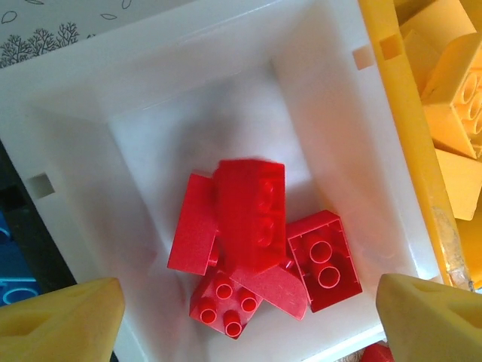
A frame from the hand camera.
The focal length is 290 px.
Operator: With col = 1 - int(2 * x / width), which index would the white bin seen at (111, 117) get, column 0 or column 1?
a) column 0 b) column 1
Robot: b
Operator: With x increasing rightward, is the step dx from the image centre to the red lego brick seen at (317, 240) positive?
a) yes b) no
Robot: a
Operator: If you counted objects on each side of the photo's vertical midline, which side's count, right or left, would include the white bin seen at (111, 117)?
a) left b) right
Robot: a
